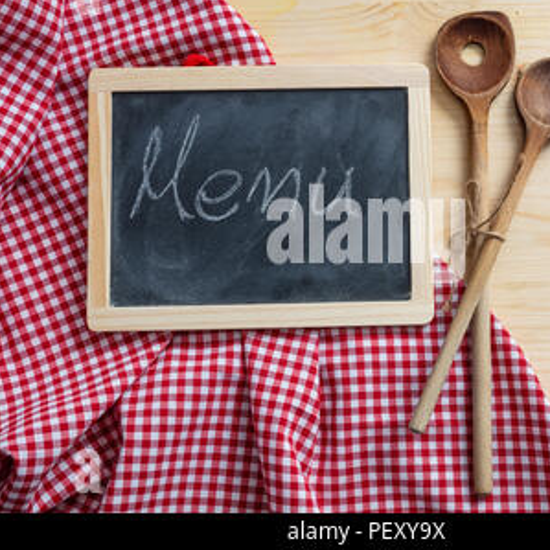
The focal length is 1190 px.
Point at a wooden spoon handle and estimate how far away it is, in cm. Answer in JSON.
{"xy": [482, 315], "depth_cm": 73.6}
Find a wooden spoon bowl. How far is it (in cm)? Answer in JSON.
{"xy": [492, 61], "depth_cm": 76.2}
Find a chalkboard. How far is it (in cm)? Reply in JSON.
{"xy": [258, 195], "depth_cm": 74.6}
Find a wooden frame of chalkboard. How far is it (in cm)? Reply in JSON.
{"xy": [275, 308], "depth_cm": 74.0}
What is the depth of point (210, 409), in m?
0.743
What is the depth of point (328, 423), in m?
0.748
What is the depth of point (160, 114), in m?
0.747
